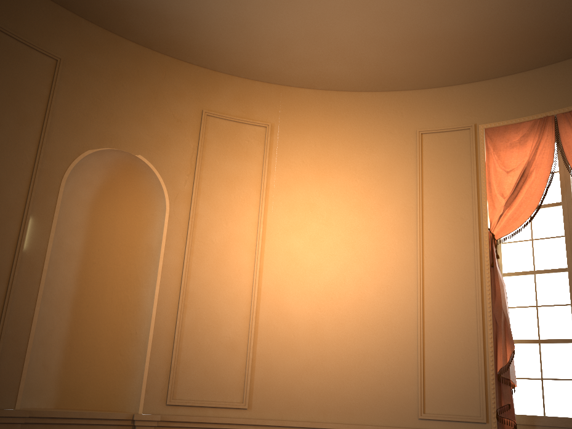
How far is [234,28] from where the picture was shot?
5039 mm

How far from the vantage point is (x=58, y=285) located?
15.7 ft

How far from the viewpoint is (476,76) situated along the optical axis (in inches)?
215

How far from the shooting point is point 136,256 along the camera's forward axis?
5169mm

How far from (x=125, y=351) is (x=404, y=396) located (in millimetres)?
2517

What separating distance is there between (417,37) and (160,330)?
3.48m

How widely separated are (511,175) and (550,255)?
82cm

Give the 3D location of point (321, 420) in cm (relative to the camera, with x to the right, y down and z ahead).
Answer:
(31, 184, 482)

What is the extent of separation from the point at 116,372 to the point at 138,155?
196 cm

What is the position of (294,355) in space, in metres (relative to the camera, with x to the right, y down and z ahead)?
(0.08, 1.30, 4.99)

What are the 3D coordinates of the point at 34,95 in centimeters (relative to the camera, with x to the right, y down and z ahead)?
(-207, -98, 461)

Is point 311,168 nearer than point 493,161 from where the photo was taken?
No

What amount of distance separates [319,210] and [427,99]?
1.64 metres

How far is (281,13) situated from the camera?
481 cm

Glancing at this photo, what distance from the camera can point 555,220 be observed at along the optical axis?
4911 millimetres

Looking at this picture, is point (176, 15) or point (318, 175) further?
point (318, 175)

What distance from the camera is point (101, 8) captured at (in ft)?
16.2

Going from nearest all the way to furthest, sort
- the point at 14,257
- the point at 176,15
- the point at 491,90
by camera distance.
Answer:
the point at 14,257 < the point at 176,15 < the point at 491,90

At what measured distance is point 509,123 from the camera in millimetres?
5231

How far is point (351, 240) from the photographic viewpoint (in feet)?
17.5

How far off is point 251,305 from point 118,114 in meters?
2.14

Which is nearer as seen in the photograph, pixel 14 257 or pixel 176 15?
pixel 14 257

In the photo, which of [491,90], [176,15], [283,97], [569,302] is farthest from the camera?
[283,97]
